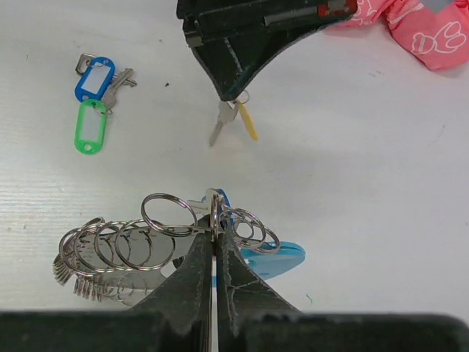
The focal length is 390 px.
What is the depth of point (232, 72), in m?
0.281
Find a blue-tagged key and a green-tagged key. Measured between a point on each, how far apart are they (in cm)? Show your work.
Blue-tagged key: pixel (97, 77), depth ~ 33.4 cm
Green-tagged key: pixel (93, 112), depth ~ 32.5 cm
Gap in the image plane ~ 3.2 cm
Depth gap = 33.4 - 32.5 = 0.9 cm
Distance = sqrt(gap in the image plane**2 + depth gap**2) = sqrt(3.2**2 + 0.9**2) = 3.3 cm
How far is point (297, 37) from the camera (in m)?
0.237
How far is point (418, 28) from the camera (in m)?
0.494
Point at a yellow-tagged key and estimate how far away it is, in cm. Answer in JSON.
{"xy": [246, 117], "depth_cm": 38.6}
